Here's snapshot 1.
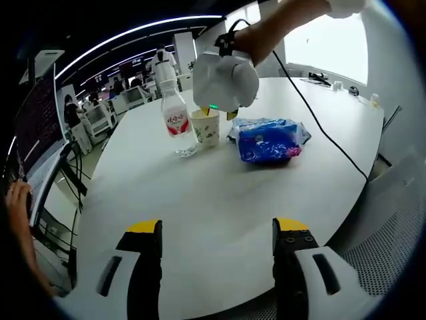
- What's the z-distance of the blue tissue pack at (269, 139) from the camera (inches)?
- Around 10.8 inches.
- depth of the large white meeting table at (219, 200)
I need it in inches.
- Around 8.8 inches.
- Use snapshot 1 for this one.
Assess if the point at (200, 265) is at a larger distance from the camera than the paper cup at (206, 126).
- No.
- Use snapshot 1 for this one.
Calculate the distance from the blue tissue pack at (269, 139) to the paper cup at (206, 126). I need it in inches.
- Around 5.4 inches.
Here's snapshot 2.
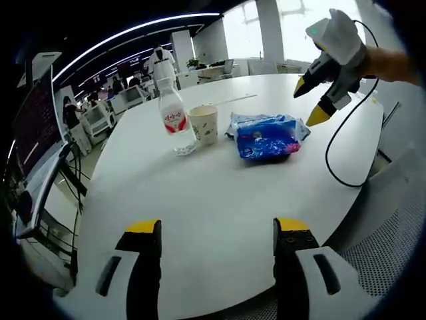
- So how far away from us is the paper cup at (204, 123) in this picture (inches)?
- Around 11.7 inches.
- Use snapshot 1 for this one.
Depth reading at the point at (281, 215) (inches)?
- Around 7.3 inches.
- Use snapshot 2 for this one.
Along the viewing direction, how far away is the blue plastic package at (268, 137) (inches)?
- Around 10.7 inches.
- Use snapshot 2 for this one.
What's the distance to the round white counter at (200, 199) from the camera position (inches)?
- Around 8.9 inches.
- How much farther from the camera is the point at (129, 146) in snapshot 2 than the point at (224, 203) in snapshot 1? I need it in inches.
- 7.8 inches.
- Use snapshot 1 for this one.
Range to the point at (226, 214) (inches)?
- Around 8.0 inches.
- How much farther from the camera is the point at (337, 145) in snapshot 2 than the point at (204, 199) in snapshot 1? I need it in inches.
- 1.6 inches.
